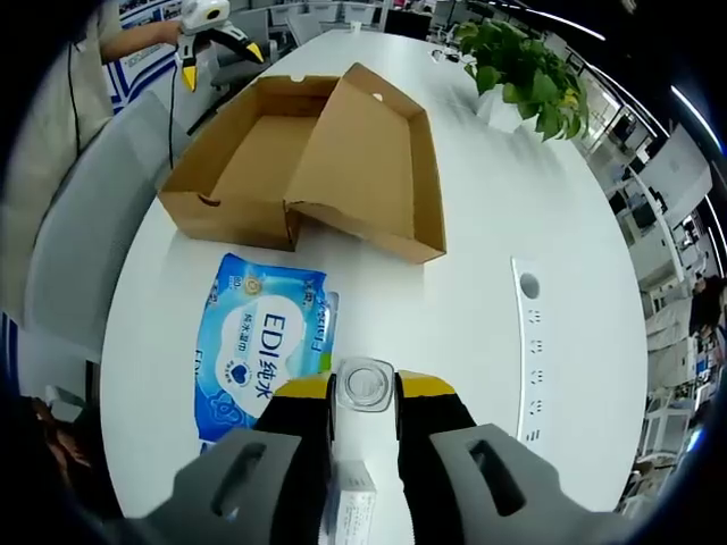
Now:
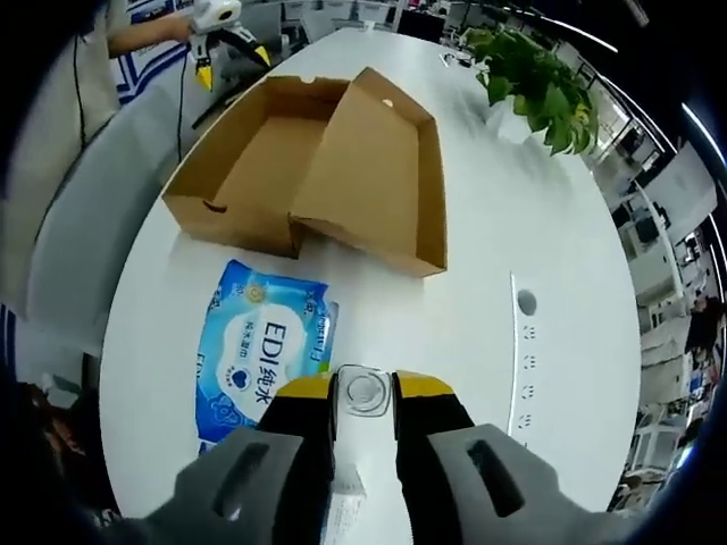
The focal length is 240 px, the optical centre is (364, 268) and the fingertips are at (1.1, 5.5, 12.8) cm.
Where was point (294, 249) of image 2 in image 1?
[291, 241]
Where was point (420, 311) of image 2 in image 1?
[421, 298]
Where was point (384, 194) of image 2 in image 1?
[379, 183]
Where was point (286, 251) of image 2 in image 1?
[283, 245]
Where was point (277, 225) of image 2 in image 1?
[273, 216]
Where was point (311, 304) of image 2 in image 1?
[310, 294]
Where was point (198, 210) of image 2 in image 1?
[193, 206]
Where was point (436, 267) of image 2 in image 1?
[435, 251]
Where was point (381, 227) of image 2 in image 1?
[377, 214]
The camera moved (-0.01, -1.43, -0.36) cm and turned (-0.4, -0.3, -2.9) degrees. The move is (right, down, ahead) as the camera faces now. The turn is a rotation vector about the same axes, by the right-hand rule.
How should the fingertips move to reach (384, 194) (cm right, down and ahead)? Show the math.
Match in image 1: (379, 183)
Lens distortion: too large to triangulate
Estimated depth ≈ 26.2 cm
Right of the camera ≈ 2.2 cm
Down from the camera ≈ -8.4 cm
From the fingertips = (right, down, depth) - fingertips = (2.2, -8.4, 26.2) - (1.1, 5.5, 12.8) = (1.1, -13.9, 13.4) cm
Between the fingers? no
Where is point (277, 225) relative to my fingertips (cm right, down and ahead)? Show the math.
Match in image 1: (273, 216)
Lens distortion: too large to triangulate
Estimated depth ≈ 19.9 cm
Right of the camera ≈ -7.7 cm
Down from the camera ≈ -3.8 cm
From the fingertips = (right, down, depth) - fingertips = (-7.7, -3.8, 19.9) - (1.1, 5.5, 12.8) = (-8.8, -9.3, 7.1) cm
Between the fingers? no
